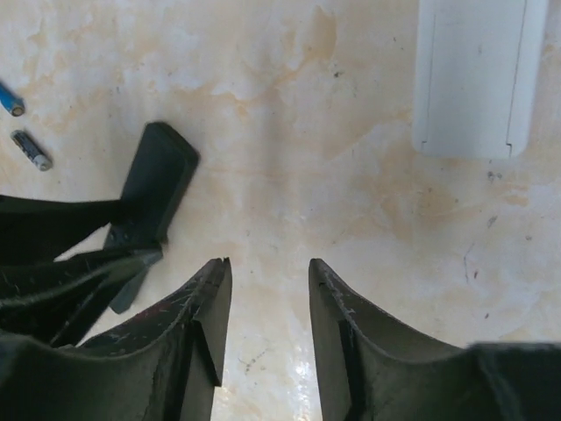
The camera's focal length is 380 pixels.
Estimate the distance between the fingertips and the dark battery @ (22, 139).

Around 10.2 in to the dark battery @ (22, 139).

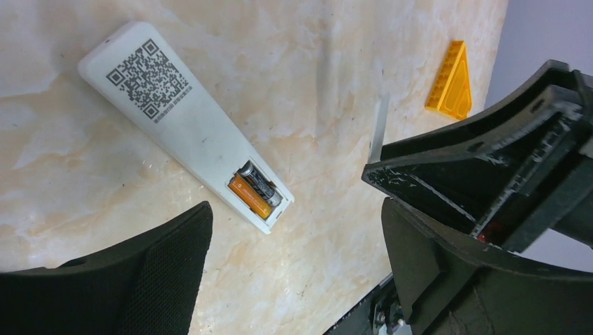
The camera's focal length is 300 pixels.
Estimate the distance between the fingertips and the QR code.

Around 3.7 in to the QR code.

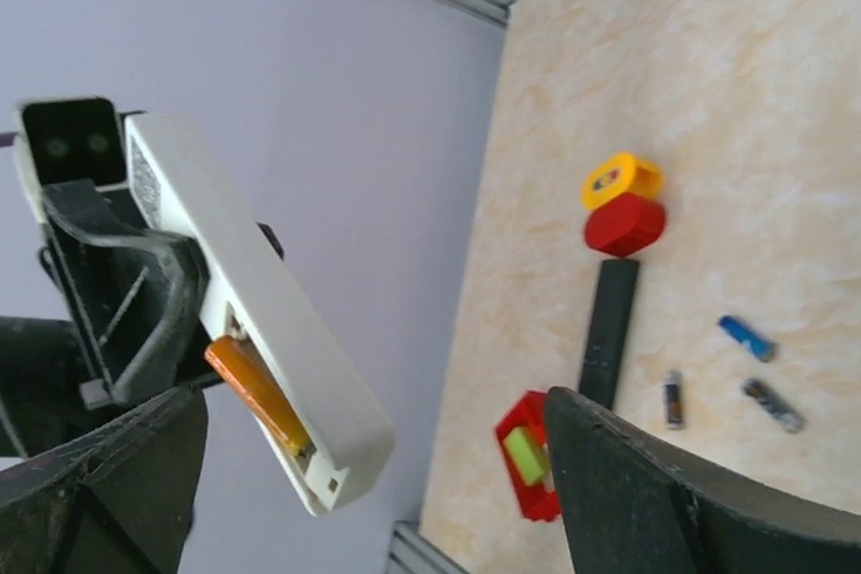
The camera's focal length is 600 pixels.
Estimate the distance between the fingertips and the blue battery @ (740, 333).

Around 13.5 in to the blue battery @ (740, 333).

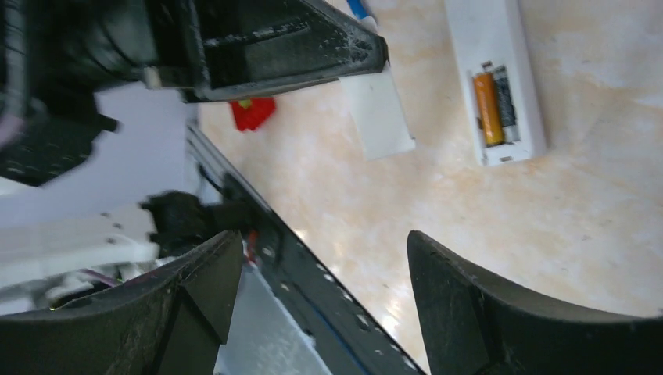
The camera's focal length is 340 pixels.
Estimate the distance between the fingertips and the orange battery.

Around 5.5 in to the orange battery.

